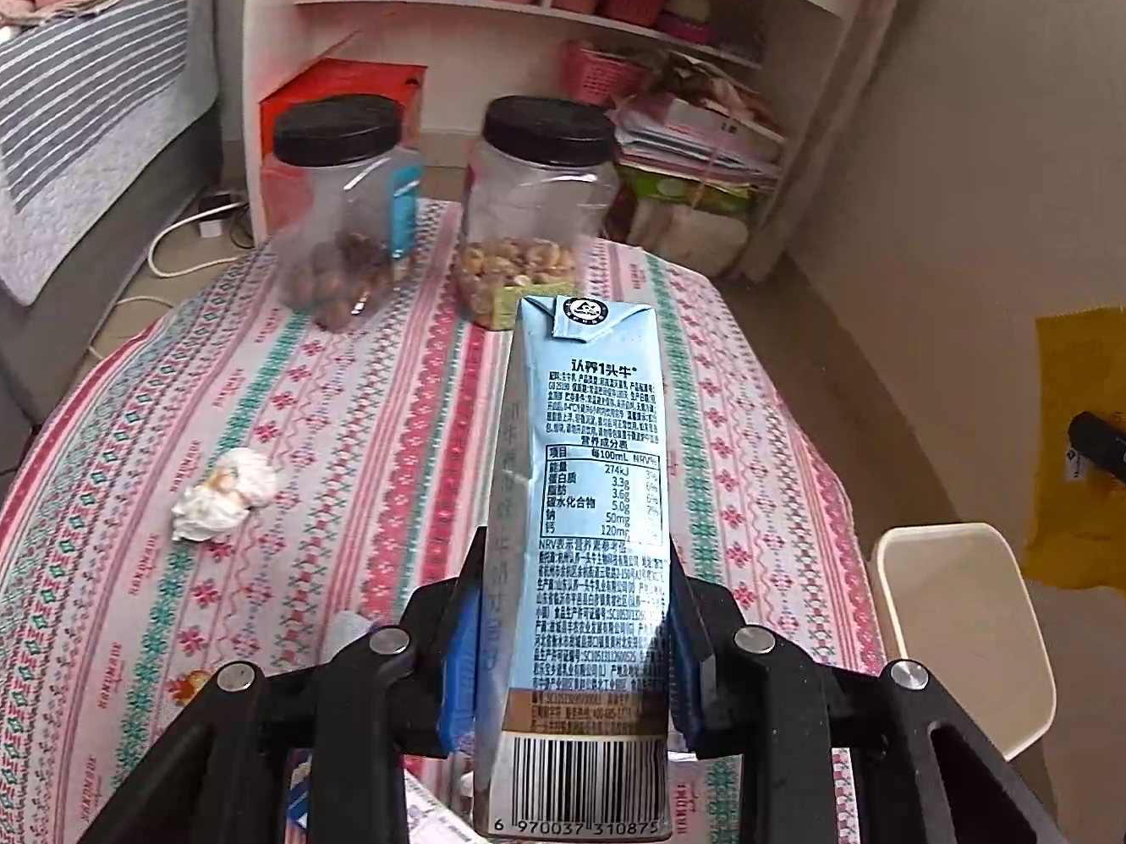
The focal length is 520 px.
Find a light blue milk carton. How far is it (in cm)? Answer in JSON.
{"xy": [584, 516], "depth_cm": 9.9}
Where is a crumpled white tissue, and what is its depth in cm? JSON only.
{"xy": [224, 490], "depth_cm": 22.7}
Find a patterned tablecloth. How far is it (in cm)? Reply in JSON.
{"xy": [381, 448], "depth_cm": 31.1}
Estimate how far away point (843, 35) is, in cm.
64.7
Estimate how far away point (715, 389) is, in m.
0.406
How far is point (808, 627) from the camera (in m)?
0.289
